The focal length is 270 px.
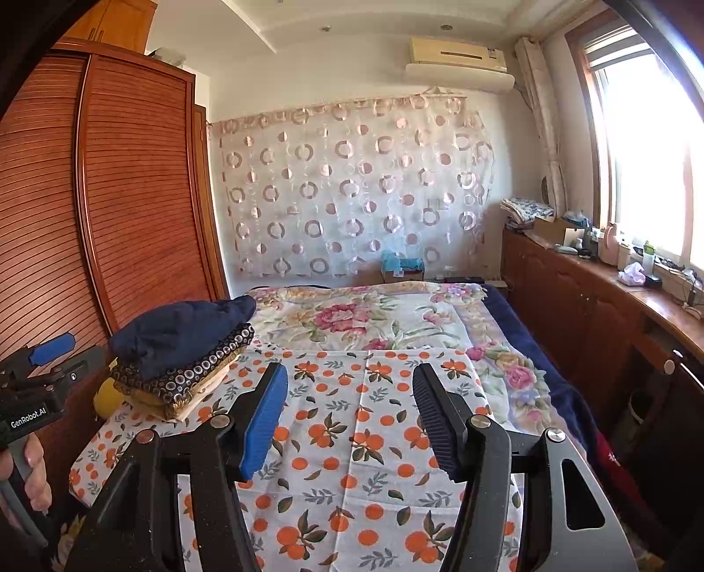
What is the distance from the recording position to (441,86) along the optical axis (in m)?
1.607

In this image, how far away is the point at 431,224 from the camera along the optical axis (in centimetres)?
206.5

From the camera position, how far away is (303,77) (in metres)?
1.673

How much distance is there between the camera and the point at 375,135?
1840mm

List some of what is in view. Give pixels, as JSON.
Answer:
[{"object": "wooden cabinet", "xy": [594, 299]}, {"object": "navy garment", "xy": [175, 329]}]

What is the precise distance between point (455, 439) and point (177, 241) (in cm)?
130.7

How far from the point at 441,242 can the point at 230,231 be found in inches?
70.67

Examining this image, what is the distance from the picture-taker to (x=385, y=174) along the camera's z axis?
1959 mm

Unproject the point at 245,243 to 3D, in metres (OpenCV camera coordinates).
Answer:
(-0.933, -0.486, 2.237)

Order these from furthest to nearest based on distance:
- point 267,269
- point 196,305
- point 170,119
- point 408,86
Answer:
1. point 267,269
2. point 408,86
3. point 170,119
4. point 196,305

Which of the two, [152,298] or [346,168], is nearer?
[152,298]

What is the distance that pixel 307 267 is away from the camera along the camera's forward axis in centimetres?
228.7

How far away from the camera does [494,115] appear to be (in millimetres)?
1672

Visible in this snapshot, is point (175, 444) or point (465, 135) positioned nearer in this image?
point (175, 444)

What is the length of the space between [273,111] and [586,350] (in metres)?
2.704

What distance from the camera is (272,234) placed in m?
2.195

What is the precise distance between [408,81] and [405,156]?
2.154 feet

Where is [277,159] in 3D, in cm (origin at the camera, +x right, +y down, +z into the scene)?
(-60.1, -112.0, 194.1)
